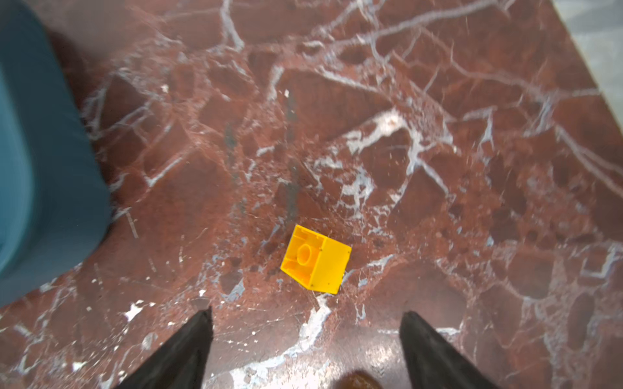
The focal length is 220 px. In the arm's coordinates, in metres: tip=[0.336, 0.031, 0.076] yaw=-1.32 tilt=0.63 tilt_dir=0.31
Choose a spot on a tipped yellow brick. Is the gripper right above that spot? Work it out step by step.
Tipped yellow brick: pixel (315, 259)
Where the gripper would land: (305, 284)
Error right in the picture: about 0.008 m
Error up in the picture: about 0.020 m
Picture right, in the arm's axes = (cos(yaw), sin(yaw)) = (cos(-1.32), sin(-1.32)) = (0.248, -0.969)
Picture up, in the arm's axes = (-sin(yaw), cos(yaw)) = (0.969, 0.248)
Move = error right * picture right + error up * picture up = 0.008 * (0.248, -0.969) + 0.020 * (0.969, 0.248) = (0.021, -0.003) m
Goal = tip + move = (0.336, 0.031) + (0.021, -0.003) = (0.357, 0.028) m
Length of the move = sqrt(0.021^2 + (-0.003)^2) = 0.021 m
Lined up (within 0.02 m)? 0.021 >= 0.02, so no
